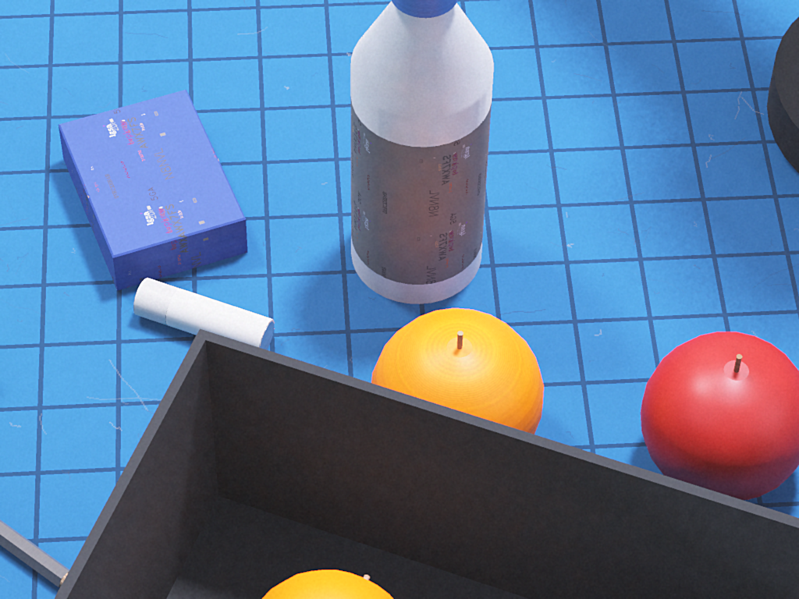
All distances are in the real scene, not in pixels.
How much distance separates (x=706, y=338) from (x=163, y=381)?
0.253 m

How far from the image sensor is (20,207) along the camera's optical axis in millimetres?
1186

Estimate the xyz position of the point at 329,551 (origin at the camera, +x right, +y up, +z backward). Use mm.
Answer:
(-31, -111, -1064)

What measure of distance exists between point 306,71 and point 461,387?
268mm

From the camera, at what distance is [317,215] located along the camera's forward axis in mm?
1186

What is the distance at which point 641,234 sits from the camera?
3.875 feet

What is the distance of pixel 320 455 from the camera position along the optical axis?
40.32 inches

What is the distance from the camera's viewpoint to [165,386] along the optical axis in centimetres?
112.1

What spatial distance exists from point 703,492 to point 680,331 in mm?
208

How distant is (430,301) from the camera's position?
115.2 cm

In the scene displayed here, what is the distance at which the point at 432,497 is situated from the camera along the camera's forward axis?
1017 mm

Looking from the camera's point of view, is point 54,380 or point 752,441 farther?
point 54,380

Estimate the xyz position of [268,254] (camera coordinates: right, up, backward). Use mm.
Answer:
(-64, 22, -1170)

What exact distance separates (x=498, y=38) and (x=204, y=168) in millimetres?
188

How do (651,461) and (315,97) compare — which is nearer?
(651,461)

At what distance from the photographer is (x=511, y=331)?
1.069m

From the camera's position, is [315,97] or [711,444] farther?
[315,97]
